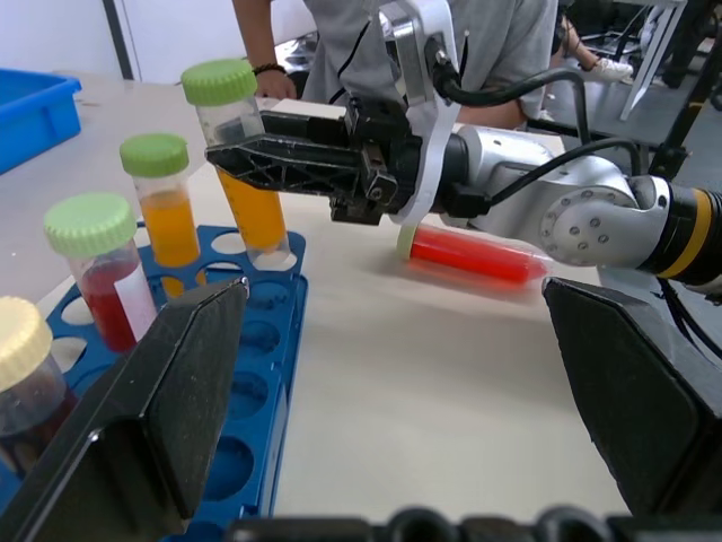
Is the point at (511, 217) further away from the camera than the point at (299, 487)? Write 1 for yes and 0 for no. 1
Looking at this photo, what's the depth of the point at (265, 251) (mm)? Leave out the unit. 273
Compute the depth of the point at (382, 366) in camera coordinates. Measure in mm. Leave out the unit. 280
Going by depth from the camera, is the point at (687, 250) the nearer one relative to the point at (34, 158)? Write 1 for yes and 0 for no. 1
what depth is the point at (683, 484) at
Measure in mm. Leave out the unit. 63
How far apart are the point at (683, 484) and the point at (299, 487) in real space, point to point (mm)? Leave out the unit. 191
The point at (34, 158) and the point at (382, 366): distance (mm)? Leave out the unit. 475
